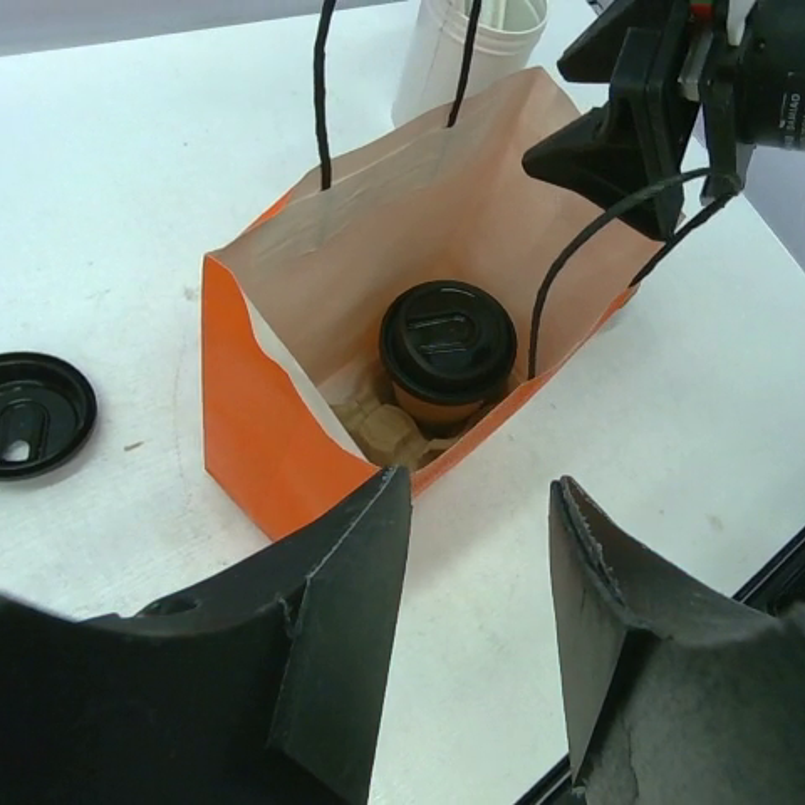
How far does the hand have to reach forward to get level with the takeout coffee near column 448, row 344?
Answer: 212 mm.
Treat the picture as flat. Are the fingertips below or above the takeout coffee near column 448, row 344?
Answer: Below.
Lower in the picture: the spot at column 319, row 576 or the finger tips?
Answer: The spot at column 319, row 576.
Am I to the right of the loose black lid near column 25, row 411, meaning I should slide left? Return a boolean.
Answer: True
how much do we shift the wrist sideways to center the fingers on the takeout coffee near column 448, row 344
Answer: Left: 30 mm.
